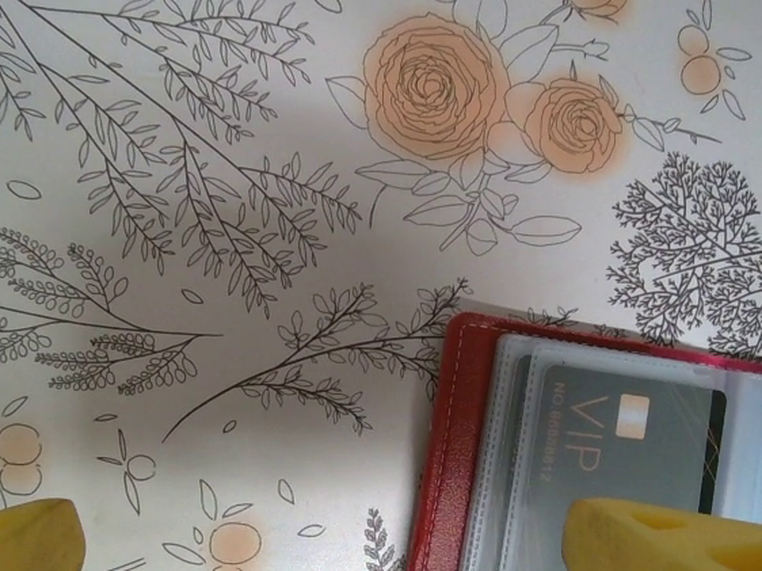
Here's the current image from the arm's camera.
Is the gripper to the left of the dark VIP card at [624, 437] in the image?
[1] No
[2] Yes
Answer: 2
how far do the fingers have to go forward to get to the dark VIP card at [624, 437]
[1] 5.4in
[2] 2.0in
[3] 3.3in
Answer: 2
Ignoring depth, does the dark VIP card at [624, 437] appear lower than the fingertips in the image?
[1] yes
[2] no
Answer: 2
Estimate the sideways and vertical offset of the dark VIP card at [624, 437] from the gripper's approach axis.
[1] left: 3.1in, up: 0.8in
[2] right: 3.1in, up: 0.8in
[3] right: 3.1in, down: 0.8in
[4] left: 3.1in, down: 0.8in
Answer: 3
